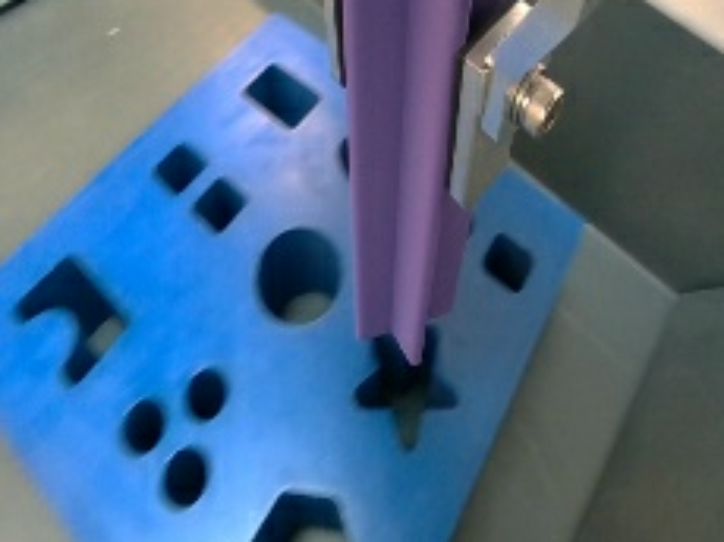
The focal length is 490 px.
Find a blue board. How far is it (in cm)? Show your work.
Location: (168, 382)
Edge pixels: (57, 216), (470, 488)
Size in pixels = √((470 − 57)² + (488 − 216)²) = 495 px
True size ≈ 22.9 cm
Depth = focal length × true size / size in pixels = 490 × 22.9 / 495 = 22.7 cm
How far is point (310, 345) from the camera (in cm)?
22.6
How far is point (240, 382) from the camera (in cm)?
21.7
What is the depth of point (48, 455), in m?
0.200
